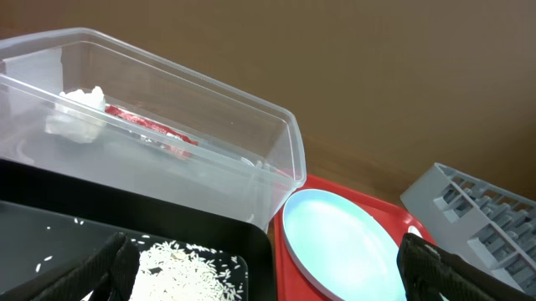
For a straight-on approach to the plate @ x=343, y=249, shift the end effector 10.2 centimetres to the right and 21.0 centimetres down.
The gripper's remaining advance to be level with the plate is 20.1 centimetres.
